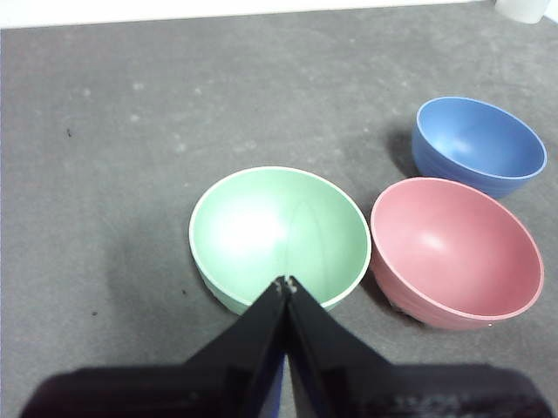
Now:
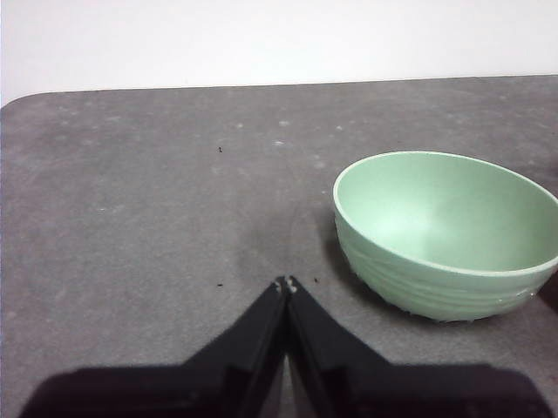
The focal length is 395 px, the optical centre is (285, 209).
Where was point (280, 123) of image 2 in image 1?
[133, 86]
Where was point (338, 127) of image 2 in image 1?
[197, 90]
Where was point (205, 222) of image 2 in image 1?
[68, 239]
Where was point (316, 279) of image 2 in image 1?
[184, 291]
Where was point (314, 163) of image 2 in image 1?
[174, 146]
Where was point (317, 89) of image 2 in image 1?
[171, 28]
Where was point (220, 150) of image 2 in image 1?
[68, 133]
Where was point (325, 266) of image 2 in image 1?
[191, 274]
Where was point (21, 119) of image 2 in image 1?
out of view
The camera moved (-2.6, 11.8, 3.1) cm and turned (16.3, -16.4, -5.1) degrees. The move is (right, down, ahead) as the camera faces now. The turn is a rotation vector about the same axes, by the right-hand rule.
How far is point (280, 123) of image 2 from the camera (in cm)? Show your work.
Same point in image 1: (133, 86)
Lens distortion: small
Corrected for the turn = (133, 86) rotated by (-16.3, 16.4, 5.1) degrees = (263, 200)
Shift in y = 200 - 123 = 77 px
Pixels from centre = 200 - 209 = -9 px
Depth = (focal length * move down - pixels from centre * move ahead) / shift = (395 * 11.8 - (-9) * 3.1) / 77 = (4661 - (-27.9)) / 77 = 4688.9 / 77 = 60.9 cm
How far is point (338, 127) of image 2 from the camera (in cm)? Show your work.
Same point in image 1: (197, 90)
Lens distortion: small
Corrected for the turn = (197, 90) rotated by (-16.3, 16.4, 5.1) degrees = (319, 206)
Shift in y = 206 - 127 = 79 px
Pixels from centre = 206 - 209 = -3 px
Depth = (focal length * move down - pixels from centre * move ahead) / shift = (395 * 11.8 - (-3) * 3.1) / 79 = (4661 - (-9.3)) / 79 = 4670.3 / 79 = 59.1 cm
